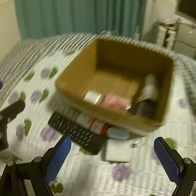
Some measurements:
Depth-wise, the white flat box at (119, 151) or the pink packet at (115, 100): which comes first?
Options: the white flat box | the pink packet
the white flat box
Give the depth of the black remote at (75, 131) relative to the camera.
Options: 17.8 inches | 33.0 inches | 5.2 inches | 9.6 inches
9.6 inches
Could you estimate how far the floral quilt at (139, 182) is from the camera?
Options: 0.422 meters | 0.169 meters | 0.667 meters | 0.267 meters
0.169 meters
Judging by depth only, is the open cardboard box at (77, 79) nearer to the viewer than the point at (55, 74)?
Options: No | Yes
Yes
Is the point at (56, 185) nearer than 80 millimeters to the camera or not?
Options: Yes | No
No
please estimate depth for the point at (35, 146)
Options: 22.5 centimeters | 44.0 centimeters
22.5 centimeters
